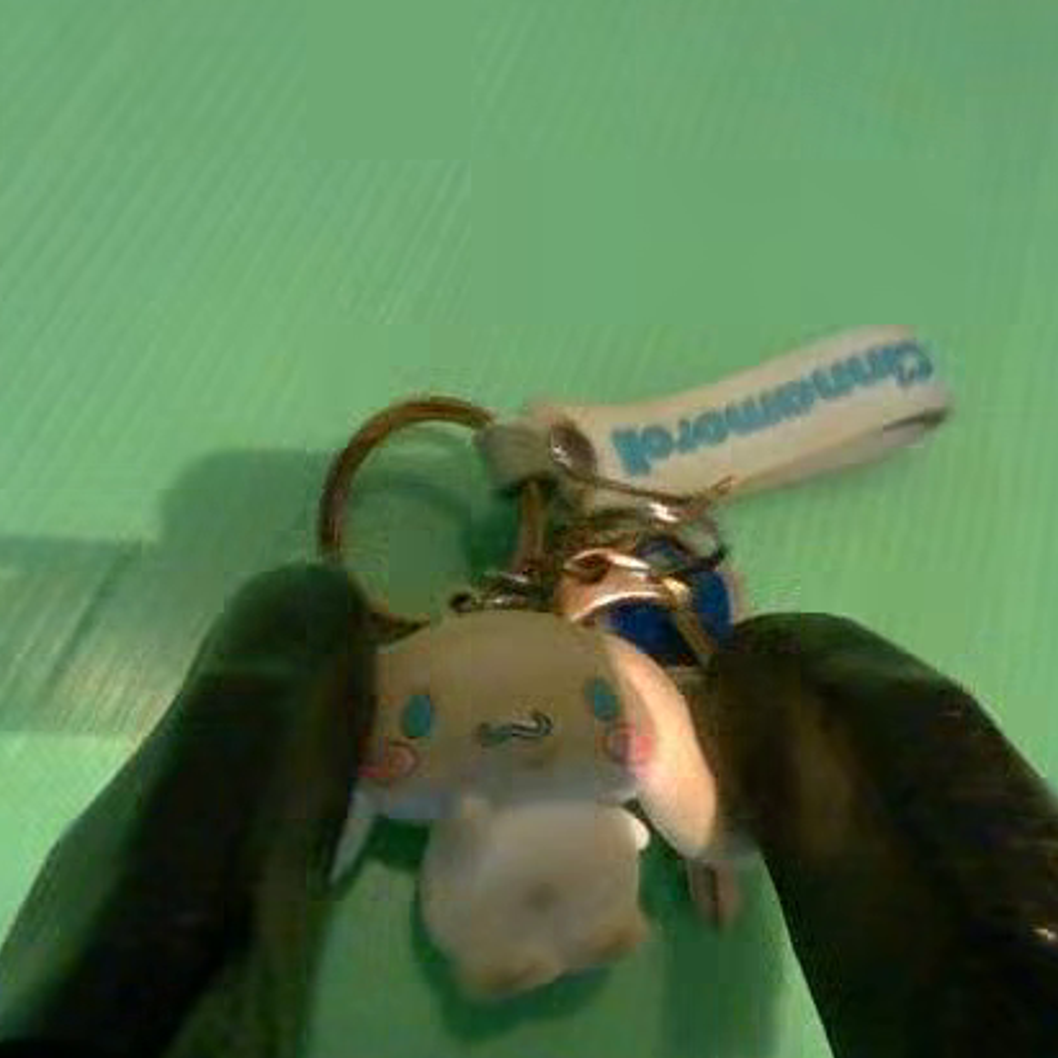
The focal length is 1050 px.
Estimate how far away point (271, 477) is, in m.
0.121
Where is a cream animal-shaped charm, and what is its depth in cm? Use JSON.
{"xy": [518, 722], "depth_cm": 9.6}
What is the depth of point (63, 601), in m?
0.111
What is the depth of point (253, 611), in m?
0.095
